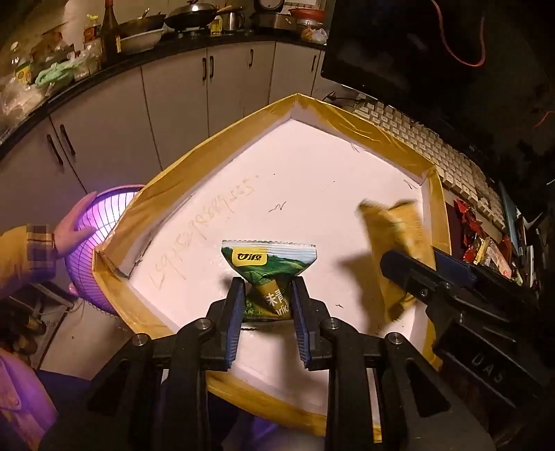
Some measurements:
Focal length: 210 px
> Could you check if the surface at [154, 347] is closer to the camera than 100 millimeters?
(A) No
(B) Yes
(B) Yes
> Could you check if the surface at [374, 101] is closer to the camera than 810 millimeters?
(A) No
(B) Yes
(B) Yes
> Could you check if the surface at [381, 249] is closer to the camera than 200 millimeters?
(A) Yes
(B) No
(A) Yes
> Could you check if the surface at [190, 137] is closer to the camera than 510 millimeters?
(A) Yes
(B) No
(B) No
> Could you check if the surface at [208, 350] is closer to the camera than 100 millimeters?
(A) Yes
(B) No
(A) Yes
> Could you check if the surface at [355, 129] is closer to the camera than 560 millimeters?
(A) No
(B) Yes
(B) Yes
